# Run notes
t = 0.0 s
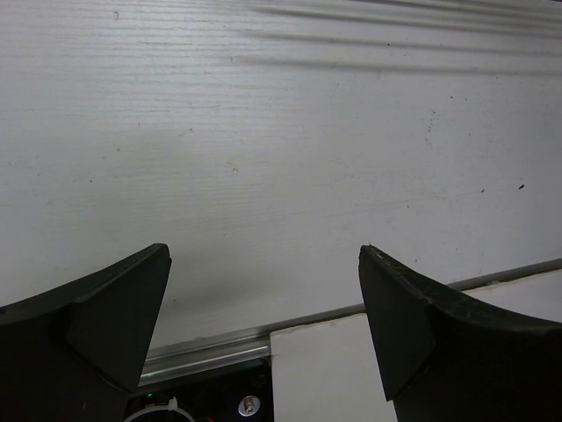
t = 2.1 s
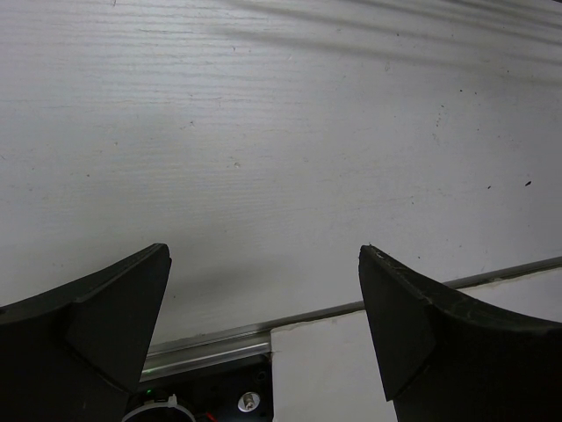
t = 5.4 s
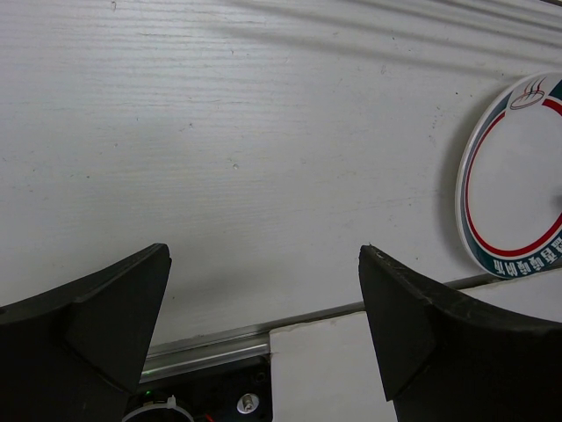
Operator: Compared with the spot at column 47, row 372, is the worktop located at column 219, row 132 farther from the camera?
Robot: Yes
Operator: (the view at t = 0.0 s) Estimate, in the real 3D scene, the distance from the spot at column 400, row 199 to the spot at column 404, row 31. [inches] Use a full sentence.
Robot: In the real scene, the spot at column 400, row 199 and the spot at column 404, row 31 are separated by 5.6in, point to point.
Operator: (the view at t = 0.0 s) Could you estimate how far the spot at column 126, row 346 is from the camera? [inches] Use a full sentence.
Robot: Measured from the camera, the spot at column 126, row 346 is 4.3in away.
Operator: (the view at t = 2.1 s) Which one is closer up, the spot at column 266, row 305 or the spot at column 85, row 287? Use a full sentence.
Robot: Between the spot at column 85, row 287 and the spot at column 266, row 305, the nearer to the camera turns out to be the spot at column 85, row 287.
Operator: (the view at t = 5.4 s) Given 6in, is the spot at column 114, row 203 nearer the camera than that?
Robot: No
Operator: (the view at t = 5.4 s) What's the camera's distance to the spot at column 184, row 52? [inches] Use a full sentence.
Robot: The distance between the lens and the spot at column 184, row 52 is 8.9in.
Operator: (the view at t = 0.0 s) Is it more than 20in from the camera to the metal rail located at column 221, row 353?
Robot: No
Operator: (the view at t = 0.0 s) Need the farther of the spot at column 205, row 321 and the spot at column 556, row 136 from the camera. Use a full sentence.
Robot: In terms of distance to the camera, between the spot at column 205, row 321 and the spot at column 556, row 136 the larger belongs to the spot at column 556, row 136.
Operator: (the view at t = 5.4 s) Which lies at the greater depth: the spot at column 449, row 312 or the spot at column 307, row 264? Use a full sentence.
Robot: Given the spot at column 449, row 312 and the spot at column 307, row 264, the farther one from the lens is the spot at column 307, row 264.
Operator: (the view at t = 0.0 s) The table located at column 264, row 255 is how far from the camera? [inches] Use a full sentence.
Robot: The z-distance from the camera to the table located at column 264, row 255 is 11.1in.
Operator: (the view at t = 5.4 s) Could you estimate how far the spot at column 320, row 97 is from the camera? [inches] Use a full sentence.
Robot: The range from the camera to the spot at column 320, row 97 is 10.4in.
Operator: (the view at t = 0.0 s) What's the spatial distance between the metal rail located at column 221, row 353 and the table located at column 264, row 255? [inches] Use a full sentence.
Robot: The Euclidean distance from the metal rail located at column 221, row 353 to the table located at column 264, row 255 measures 3.5in.
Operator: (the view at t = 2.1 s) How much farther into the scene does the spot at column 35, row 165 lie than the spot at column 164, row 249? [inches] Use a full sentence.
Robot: Depth-wise, the spot at column 35, row 165 exceeds the spot at column 164, row 249 by 2.5in.
